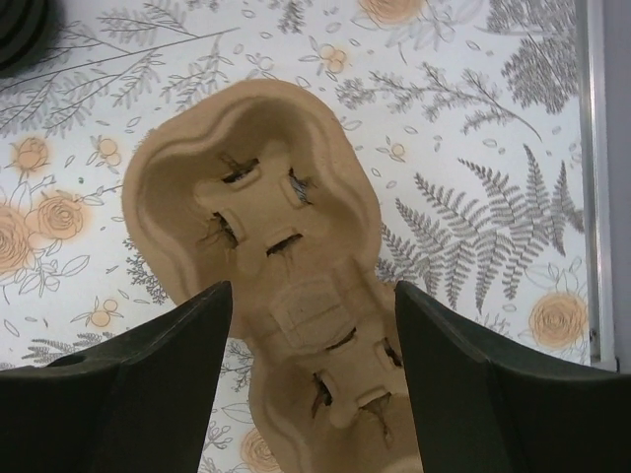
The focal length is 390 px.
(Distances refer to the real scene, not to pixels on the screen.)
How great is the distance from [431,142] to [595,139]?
110 millimetres

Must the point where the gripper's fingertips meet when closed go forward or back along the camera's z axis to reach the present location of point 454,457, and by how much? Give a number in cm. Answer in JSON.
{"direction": "back", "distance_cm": 6.4}

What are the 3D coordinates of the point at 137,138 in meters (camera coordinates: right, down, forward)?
(-0.106, -0.061, 0.229)

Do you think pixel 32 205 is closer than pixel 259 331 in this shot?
No

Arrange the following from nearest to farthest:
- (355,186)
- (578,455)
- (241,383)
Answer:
1. (578,455)
2. (355,186)
3. (241,383)

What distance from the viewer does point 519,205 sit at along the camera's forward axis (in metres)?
0.248

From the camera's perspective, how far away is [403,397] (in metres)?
0.225

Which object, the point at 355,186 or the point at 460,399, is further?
the point at 355,186

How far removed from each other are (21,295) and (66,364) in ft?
0.708

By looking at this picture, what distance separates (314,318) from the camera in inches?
7.11

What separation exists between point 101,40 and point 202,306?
0.195 meters

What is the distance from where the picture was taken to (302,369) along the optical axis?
0.731ft

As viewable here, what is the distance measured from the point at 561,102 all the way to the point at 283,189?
0.184m

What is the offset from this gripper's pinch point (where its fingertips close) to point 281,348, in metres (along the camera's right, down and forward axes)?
(-0.015, 0.034, 0.041)

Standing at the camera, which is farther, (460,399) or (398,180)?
(398,180)

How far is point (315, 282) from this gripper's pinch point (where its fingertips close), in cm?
3.2

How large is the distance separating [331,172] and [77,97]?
165 millimetres

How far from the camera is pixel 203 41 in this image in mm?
224

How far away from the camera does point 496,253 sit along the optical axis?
0.252 meters

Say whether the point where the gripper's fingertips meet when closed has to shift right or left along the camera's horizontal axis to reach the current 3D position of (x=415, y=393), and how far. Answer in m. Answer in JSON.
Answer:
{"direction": "right", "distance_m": 0.032}

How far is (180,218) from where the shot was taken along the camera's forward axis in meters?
0.189

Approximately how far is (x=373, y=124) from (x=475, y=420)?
193mm

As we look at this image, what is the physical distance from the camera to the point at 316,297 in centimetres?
18.0

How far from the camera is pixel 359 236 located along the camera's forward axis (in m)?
0.178

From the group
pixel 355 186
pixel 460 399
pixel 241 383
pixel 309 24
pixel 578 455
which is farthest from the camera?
pixel 241 383

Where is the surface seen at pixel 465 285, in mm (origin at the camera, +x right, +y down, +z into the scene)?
(99, 29, 254)

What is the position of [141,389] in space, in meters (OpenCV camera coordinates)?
(-0.033, 0.028, 0.073)
